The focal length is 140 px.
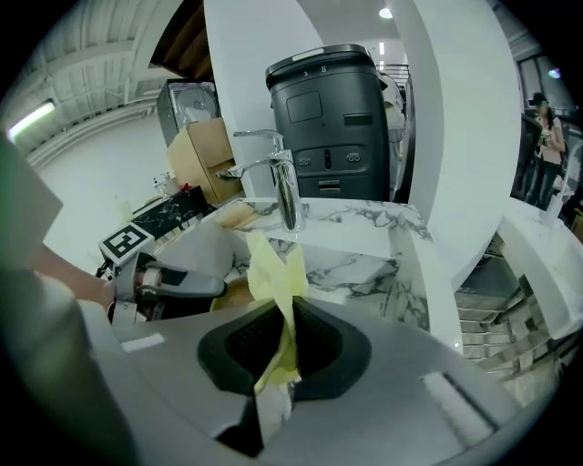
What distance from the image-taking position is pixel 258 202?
1.125 ft

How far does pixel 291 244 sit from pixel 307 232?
0.129 feet

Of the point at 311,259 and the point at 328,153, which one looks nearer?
the point at 311,259

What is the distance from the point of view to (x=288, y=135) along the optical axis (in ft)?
1.933

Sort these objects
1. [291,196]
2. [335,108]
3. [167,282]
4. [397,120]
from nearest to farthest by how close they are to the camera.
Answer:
[167,282] → [291,196] → [335,108] → [397,120]

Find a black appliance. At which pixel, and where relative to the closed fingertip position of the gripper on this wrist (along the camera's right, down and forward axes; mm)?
[332, 123], offset (187, -504, 370)

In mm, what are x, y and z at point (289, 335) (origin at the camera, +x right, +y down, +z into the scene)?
(-1, 85, 95)

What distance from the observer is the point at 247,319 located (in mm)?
68

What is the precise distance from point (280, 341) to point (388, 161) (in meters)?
0.758

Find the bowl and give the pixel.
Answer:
(229, 292)

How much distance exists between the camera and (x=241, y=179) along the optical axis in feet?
2.571

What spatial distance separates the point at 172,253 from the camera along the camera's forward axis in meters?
0.238

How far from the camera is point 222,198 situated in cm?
77.3

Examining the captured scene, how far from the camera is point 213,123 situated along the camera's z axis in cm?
57.8

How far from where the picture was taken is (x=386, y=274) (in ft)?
0.603

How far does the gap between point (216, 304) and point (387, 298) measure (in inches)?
10.33

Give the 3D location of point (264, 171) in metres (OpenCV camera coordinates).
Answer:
(-0.163, -0.379, 0.833)

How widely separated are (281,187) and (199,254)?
0.254 m

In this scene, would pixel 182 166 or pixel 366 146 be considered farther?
pixel 182 166

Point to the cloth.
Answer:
(276, 274)
